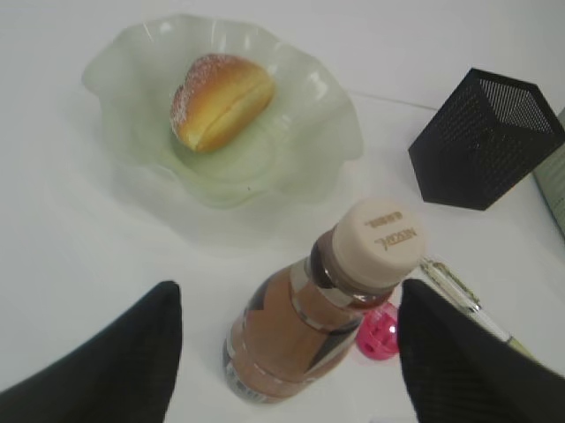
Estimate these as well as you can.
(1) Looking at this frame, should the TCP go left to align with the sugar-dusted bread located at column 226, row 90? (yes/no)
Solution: yes
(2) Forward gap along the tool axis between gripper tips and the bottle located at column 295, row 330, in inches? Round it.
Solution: About 2 in along the axis.
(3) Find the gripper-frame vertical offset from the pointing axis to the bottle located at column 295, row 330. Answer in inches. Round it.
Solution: Shift 2 in down.
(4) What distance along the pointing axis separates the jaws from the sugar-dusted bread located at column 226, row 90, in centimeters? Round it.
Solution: The sugar-dusted bread located at column 226, row 90 is 24 cm ahead.
